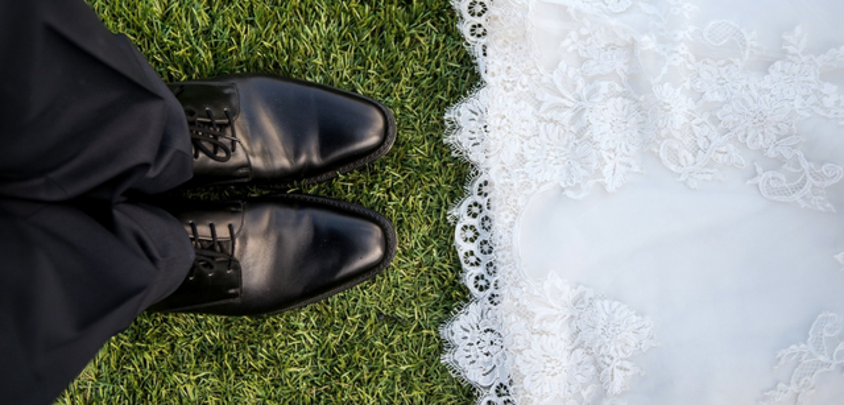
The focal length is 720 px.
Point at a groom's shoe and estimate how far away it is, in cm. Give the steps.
Location: (276, 252)
Endpoints: (152, 308), (394, 236)
Size in the image = √((394 - 152)² + (308 - 236)²) = 252 px
Actual size ≈ 23.1 cm
Depth = focal length × actual size / size in the image = 720 × 23.1 / 252 = 66.0 cm
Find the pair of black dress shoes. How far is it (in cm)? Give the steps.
Location: (281, 223)
Endpoints: (260, 313), (297, 81)
Size in the image = √((297 - 260)² + (313 - 81)²) = 235 px
Actual size ≈ 21.4 cm
Depth = focal length × actual size / size in the image = 720 × 21.4 / 235 = 65.6 cm
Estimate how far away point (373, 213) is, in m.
0.672
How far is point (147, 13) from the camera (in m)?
0.681
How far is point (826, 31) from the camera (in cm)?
57.0
